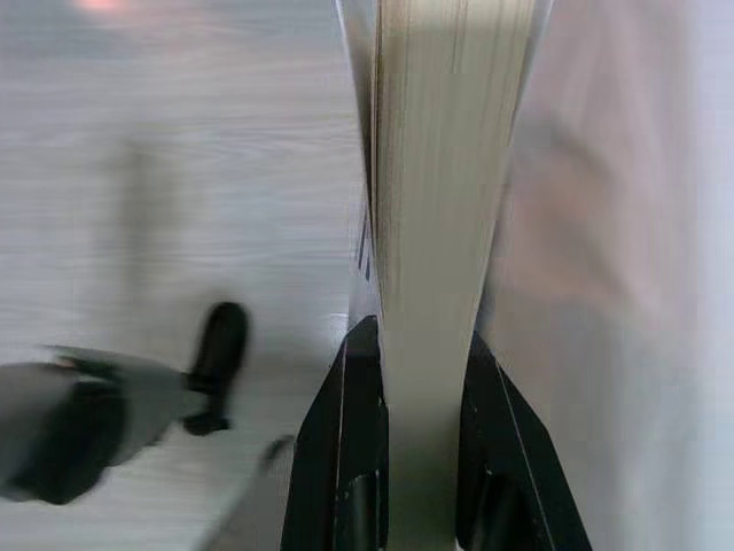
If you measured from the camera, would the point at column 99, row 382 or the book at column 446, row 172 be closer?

book at column 446, row 172

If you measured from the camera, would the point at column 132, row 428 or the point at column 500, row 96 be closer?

point at column 500, row 96

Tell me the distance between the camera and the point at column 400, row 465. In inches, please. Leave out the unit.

3.0

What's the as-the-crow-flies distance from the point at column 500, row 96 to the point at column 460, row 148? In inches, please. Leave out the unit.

0.3

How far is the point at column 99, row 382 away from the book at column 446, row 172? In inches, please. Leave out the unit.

14.7

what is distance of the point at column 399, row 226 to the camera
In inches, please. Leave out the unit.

2.5

